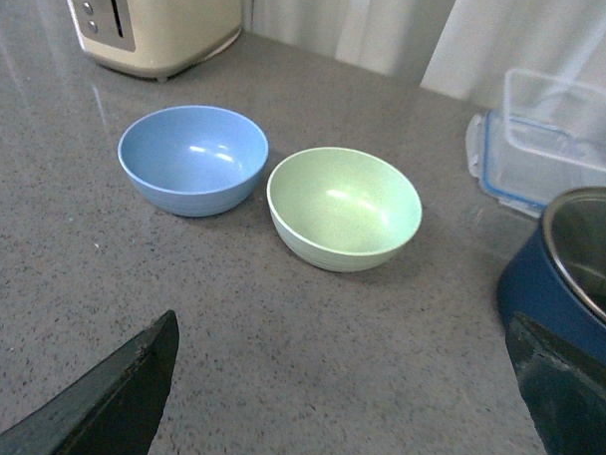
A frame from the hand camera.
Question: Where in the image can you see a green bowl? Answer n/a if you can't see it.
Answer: (x=344, y=208)

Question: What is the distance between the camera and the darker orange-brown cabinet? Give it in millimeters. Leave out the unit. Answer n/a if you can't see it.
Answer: n/a

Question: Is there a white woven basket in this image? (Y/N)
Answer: N

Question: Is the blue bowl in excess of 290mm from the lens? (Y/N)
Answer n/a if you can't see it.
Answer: Y

